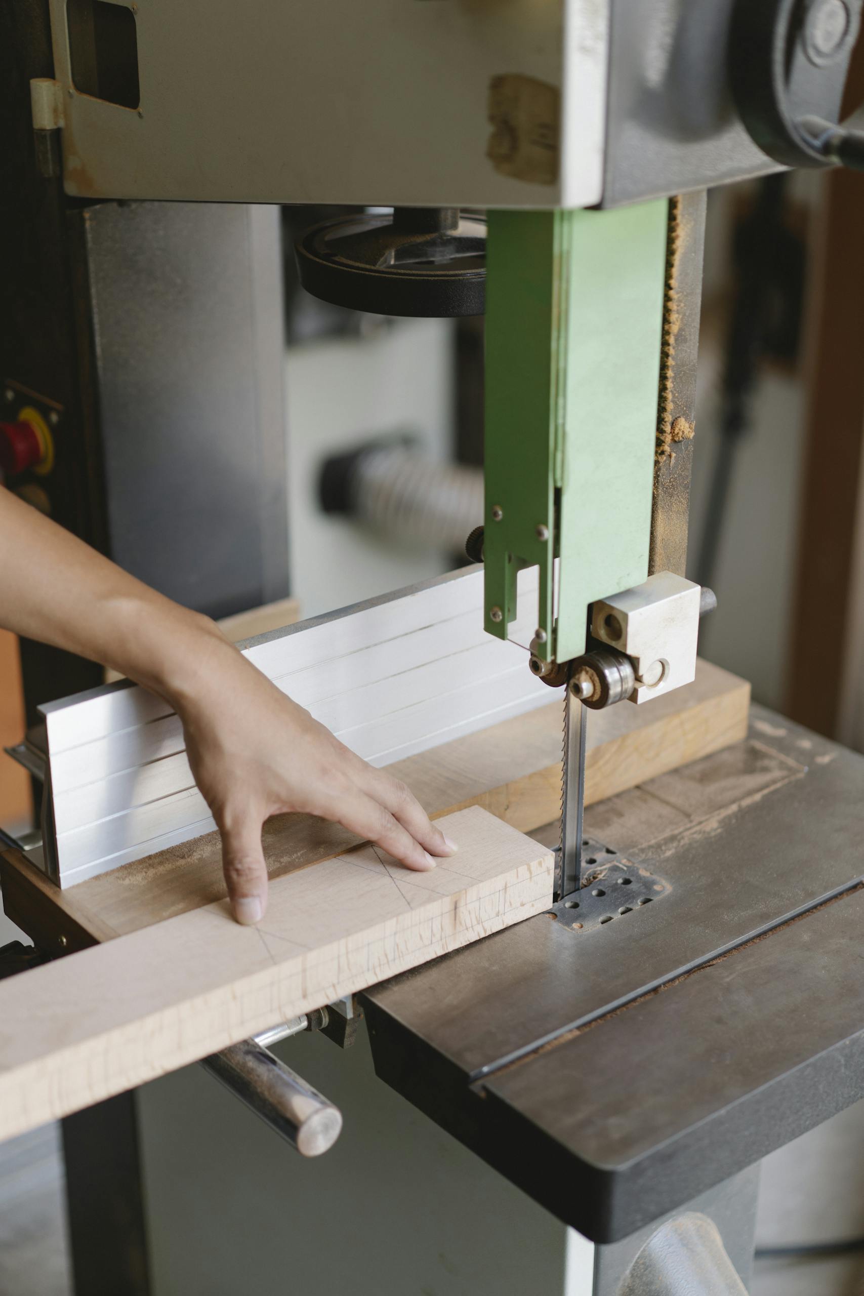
Q1. How wide is the green painted metal, for grasping purposes? A rough figure will do.
A1. 0.1 m

Q2. 0.03 m of clearance, enough for the metal insert plate with holes @ <608, 889>?
A. Yes
B. No
A2. B

Q3. Which would the camera see as farther away: the green painted metal or the metal insert plate with holes @ <608, 889>?
A. the metal insert plate with holes
B. the green painted metal
A3. A

